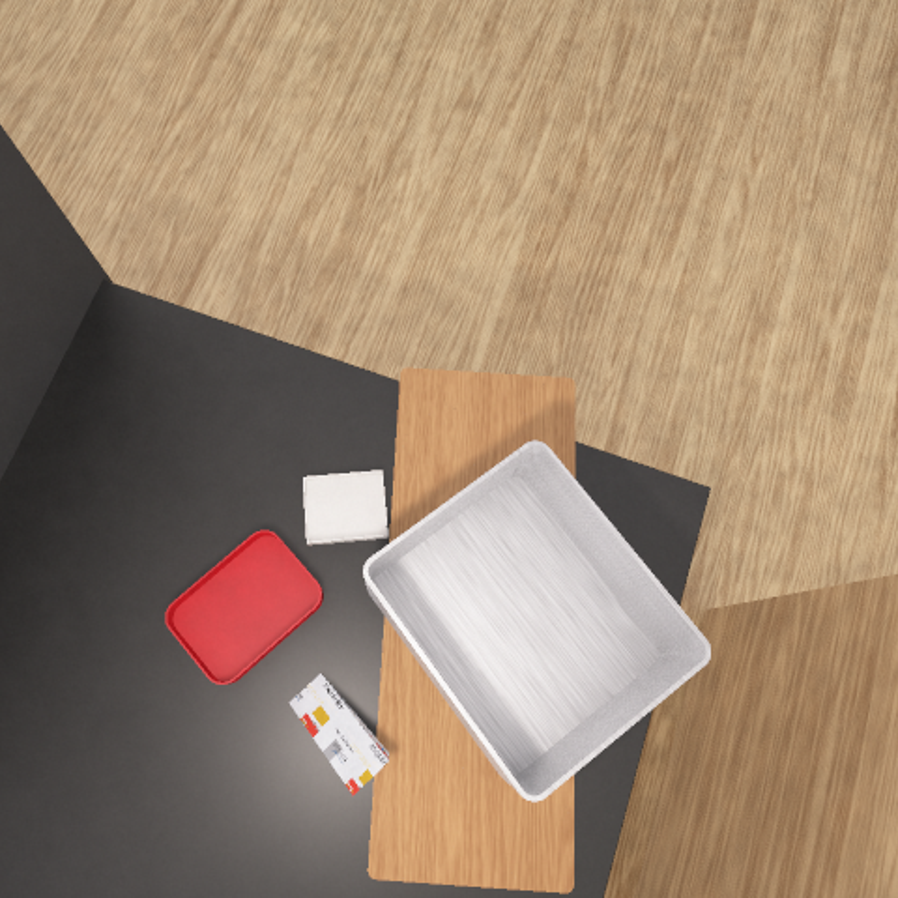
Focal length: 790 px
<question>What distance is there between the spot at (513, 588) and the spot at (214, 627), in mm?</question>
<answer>376</answer>
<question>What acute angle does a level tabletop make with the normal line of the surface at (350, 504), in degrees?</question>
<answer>90</answer>
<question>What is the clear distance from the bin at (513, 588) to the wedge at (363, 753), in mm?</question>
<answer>91</answer>
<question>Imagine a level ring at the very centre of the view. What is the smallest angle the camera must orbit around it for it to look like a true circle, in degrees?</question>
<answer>16</answer>
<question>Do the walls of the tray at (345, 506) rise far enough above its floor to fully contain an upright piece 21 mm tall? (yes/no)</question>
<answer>No.</answer>
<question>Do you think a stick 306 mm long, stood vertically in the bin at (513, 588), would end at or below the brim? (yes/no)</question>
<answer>No.</answer>
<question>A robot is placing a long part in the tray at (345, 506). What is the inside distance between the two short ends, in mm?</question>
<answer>99</answer>
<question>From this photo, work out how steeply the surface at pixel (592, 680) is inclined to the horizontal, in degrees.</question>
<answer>0</answer>
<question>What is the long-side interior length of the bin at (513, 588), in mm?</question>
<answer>286</answer>
